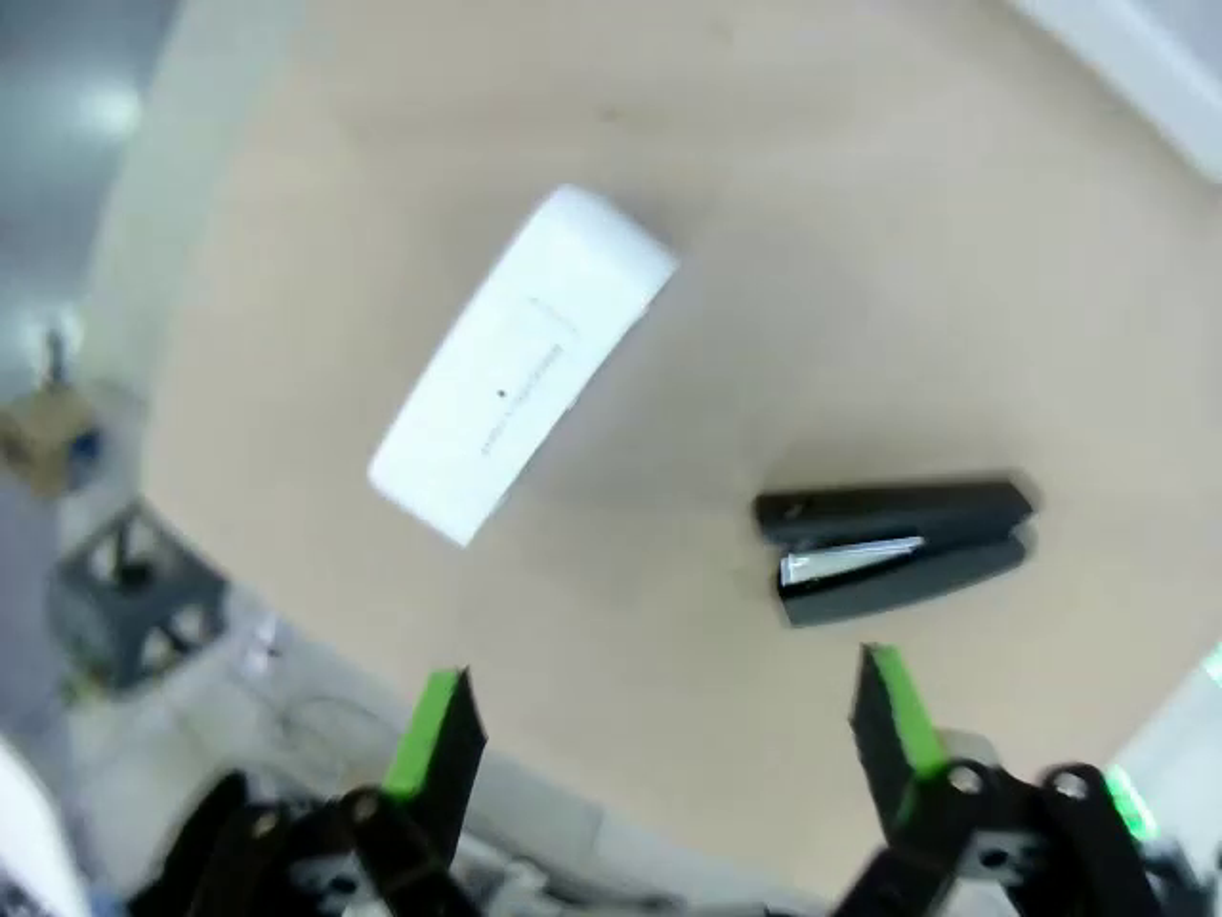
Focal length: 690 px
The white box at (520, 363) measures 49 mm across.
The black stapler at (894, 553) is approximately 51 mm in width.
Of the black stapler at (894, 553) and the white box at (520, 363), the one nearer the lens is the white box.
